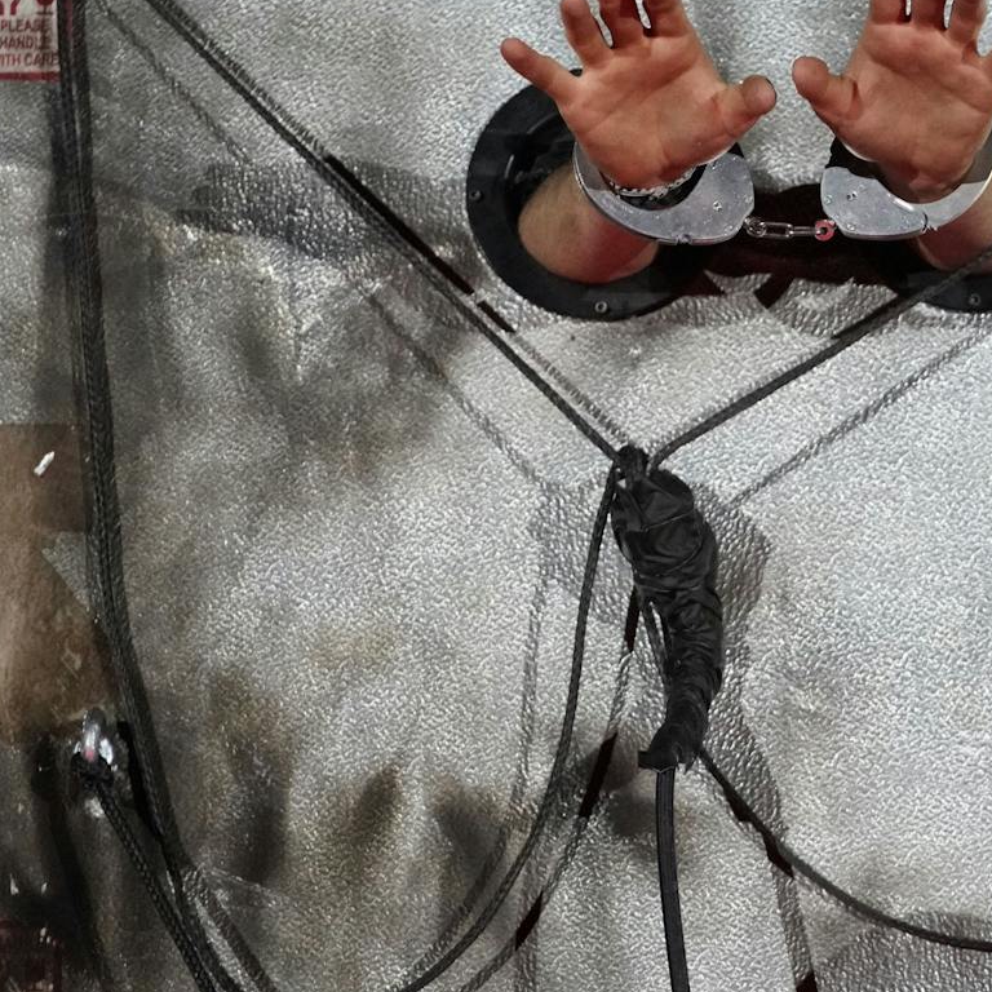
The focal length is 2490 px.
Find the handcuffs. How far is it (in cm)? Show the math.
Position in the image: (734, 200)
Endpoints: (592, 204), (981, 196)
Apparent size = sqrt((981 - 592)^2 + (204 - 196)^2) = 389 px
True size: about 24.8 cm
Distance = focal length * true size / apparent size = 2490 * 24.8 / 389 = 158.7 cm
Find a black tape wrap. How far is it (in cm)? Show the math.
Position in the image: (672, 597)
Endpoints: (642, 451), (689, 765)
Apparent size = sqrt((689 - 642)^2 + (765 - 451)^2) = 317 px
True size: about 19.9 cm
Distance = focal length * true size / apparent size = 2490 * 19.9 / 317 = 156.3 cm
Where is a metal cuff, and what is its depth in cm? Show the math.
Position in the image: (689, 211)
Endpoints: (584, 194), (748, 204)
Apparent size = sqrt((748 - 584)^2 + (204 - 194)^2) = 164 px
True size: about 10.6 cm
Distance = focal length * true size / apparent size = 2490 * 10.6 / 164 = 160.9 cm
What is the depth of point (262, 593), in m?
1.652
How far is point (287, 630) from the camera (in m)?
1.650
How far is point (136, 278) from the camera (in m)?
1.677
